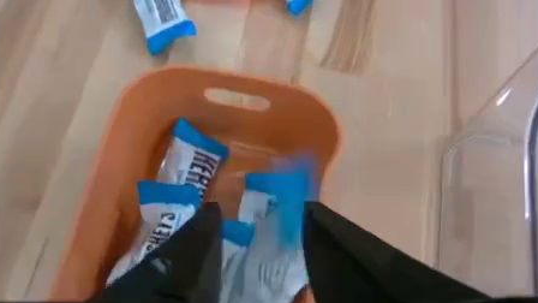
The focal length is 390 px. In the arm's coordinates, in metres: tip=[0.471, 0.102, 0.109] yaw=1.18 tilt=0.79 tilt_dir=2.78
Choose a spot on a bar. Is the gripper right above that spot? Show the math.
Bar: pixel (275, 213)
Going straight down, the gripper lands at: (261, 270)
Gap right in the picture ≈ 0.007 m
Gap up in the picture ≈ 0.028 m
Picture right, in the arm's axes = (cos(yaw), sin(yaw)) = (cos(1.18), sin(1.18)) = (0.381, 0.925)
Picture up, in the arm's axes = (-sin(yaw), cos(yaw)) = (-0.925, 0.381)
Move = gap right × picture right + gap up × picture up = 0.007 × (0.381, 0.925) + 0.028 × (-0.925, 0.381) = (-0.023, 0.017) m
Goal = tip + move = (0.471, 0.102) + (-0.023, 0.017) = (0.448, 0.119) m
Distance to move = √((-0.023)² + 0.017²) = 0.029 m
Lined up (within 0.02 m)? 0.029 ≥ 0.02, so no
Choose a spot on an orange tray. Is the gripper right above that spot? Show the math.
Orange tray: pixel (111, 200)
Going straight down, the gripper lands at: (261, 270)
Gap right in the picture ≈ -0.070 m
Gap up in the picture ≈ 0.028 m
Picture right, in the arm's axes = (cos(yaw), sin(yaw)) = (cos(1.18), sin(1.18)) = (0.381, 0.925)
Picture up, in the arm's axes = (-sin(yaw), cos(yaw)) = (-0.925, 0.381)
Move = gap right × picture right + gap up × picture up = -0.070 × (0.381, 0.925) + 0.028 × (-0.925, 0.381) = (-0.053, -0.054) m
Goal = tip + move = (0.471, 0.102) + (-0.053, -0.054) = (0.418, 0.048) m
Distance to move = √((-0.053)² + (-0.054)²) = 0.076 m
Lined up (within 0.02 m)? 0.076 ≥ 0.02, so no
